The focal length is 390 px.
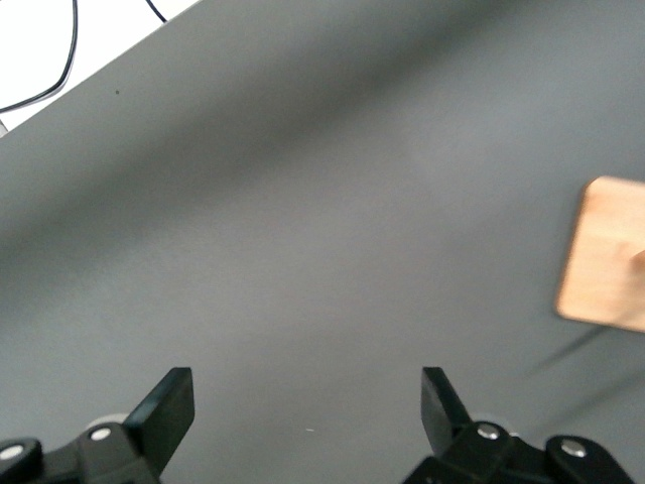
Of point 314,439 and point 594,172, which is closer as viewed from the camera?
point 594,172

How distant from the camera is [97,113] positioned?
0.45 metres

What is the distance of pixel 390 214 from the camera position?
0.45m

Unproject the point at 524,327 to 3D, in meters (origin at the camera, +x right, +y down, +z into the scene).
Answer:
(0.234, 0.098, 0.456)

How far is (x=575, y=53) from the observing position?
16.61 inches

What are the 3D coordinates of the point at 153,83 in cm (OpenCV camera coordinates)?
(-19.7, -18.5, 44.5)

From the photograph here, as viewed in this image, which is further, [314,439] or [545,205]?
[314,439]

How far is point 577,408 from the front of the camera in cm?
46.4

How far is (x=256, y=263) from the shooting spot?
0.46 m

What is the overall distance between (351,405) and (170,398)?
0.38 metres

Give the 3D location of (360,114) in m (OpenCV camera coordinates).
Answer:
(0.039, -0.145, 0.439)

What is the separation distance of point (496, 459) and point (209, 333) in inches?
16.76

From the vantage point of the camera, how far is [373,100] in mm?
437

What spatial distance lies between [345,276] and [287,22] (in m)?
0.29

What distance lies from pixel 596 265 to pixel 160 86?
1.755 ft

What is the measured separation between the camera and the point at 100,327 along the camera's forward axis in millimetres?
479

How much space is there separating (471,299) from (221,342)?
11.93 inches

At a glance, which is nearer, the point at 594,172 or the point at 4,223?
the point at 594,172

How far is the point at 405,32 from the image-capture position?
42.8 centimetres

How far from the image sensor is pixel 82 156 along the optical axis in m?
0.46

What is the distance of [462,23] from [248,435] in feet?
1.78
